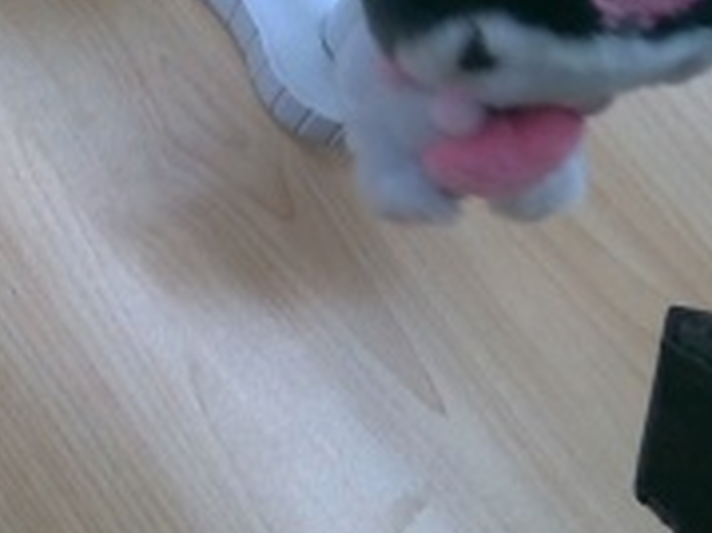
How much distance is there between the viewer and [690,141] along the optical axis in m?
0.31

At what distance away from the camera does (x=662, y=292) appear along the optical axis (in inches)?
11.59

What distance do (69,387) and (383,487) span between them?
0.09 m

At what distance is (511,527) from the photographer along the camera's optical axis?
0.26 m

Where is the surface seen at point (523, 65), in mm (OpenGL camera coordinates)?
(27, 34, -157)

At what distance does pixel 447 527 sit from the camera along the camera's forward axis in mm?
255

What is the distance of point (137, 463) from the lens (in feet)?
0.75

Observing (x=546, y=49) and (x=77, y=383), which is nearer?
(x=546, y=49)

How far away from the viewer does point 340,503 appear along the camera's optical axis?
245mm

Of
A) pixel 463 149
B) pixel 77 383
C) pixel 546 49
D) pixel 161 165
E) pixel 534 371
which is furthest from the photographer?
pixel 534 371

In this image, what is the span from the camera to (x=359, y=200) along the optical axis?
266mm

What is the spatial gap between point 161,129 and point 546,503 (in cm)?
15.7

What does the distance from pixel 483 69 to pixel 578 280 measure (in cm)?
14.1

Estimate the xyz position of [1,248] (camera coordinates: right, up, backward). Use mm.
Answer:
(-98, 5, -227)

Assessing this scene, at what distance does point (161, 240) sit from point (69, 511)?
0.260 ft

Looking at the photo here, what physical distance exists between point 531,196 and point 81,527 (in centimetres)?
14.0

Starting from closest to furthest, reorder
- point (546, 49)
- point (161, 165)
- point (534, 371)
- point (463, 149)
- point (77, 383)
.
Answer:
point (546, 49) → point (463, 149) → point (77, 383) → point (161, 165) → point (534, 371)

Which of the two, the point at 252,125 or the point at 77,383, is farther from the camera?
the point at 252,125

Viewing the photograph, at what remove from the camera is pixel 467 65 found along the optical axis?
158mm

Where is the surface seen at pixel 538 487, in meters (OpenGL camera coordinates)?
(0.052, -0.065, -0.267)

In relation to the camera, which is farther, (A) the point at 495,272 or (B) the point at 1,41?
(A) the point at 495,272

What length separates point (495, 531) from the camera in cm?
25.9
